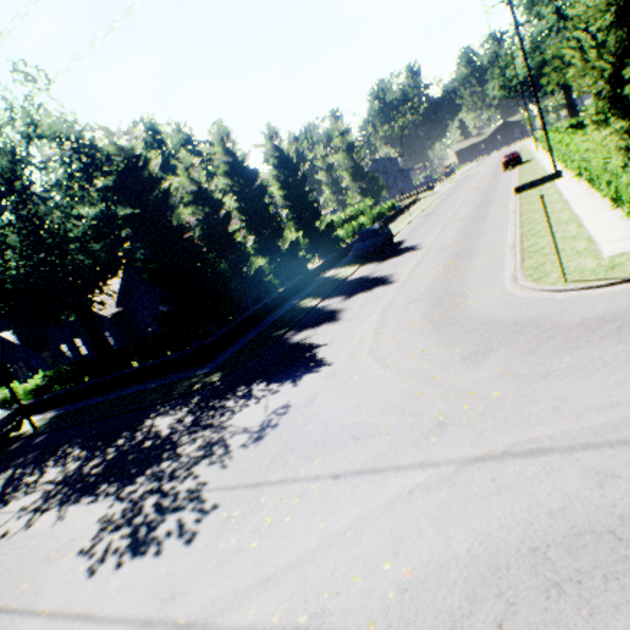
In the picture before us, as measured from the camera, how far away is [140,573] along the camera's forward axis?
22.0ft

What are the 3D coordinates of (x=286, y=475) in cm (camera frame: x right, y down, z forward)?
(-50, 277, 779)

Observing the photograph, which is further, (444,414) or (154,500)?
(154,500)

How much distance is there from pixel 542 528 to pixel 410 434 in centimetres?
290

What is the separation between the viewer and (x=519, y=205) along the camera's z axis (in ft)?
80.2

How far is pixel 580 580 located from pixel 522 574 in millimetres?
479

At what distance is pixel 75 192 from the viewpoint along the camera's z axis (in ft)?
73.0

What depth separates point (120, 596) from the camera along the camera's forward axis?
20.9ft

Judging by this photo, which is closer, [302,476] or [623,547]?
[623,547]

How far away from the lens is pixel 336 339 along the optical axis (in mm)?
14677

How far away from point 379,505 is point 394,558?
1004mm

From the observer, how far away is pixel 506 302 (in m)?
11.5

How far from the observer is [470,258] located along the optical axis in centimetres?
1787

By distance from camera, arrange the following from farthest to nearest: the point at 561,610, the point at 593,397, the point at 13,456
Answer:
the point at 13,456
the point at 593,397
the point at 561,610

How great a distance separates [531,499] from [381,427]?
321cm

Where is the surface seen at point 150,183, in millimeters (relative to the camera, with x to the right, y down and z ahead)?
(-7297, -5748, 20677)

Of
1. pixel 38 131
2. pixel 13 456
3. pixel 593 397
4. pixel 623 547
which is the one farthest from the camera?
pixel 38 131

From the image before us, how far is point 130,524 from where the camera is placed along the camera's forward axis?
833 centimetres

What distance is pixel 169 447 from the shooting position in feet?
37.4

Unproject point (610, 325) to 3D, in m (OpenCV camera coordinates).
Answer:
(5.21, 0.20, 8.23)

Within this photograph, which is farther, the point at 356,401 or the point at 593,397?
the point at 356,401

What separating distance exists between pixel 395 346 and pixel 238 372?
6.25 m

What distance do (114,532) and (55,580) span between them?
1.12 meters
